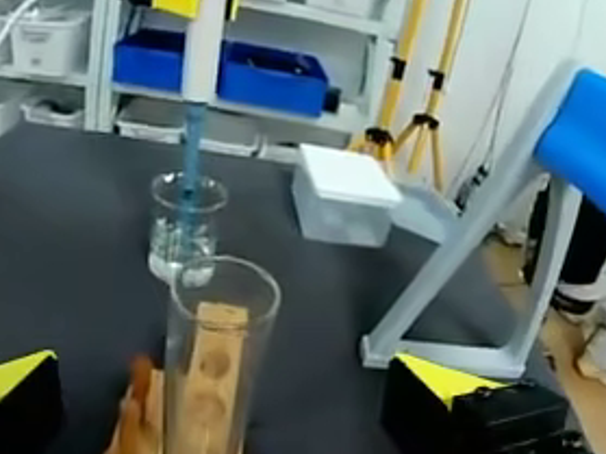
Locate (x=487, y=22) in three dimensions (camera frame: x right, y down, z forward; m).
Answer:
(1.031, -1.058, 2.151)

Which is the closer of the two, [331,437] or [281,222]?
[331,437]

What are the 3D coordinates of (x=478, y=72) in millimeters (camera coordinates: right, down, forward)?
(988, -814, 2284)

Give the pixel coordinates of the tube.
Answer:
[218,387]

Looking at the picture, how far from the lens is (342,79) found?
2.280 m

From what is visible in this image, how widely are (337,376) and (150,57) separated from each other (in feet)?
5.152

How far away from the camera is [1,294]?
0.315 meters

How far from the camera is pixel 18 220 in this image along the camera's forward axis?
1.323 feet

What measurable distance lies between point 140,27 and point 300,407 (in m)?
2.185

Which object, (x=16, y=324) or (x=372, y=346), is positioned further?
(x=372, y=346)

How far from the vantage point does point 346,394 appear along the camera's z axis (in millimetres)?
332

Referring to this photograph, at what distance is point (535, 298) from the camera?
0.351m

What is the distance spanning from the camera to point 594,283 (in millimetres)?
1348

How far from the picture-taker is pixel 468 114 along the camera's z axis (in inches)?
94.37

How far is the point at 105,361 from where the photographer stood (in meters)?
0.298

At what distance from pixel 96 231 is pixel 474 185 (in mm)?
2428

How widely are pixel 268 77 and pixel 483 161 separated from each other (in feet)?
4.826

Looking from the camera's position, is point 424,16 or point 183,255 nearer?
point 183,255
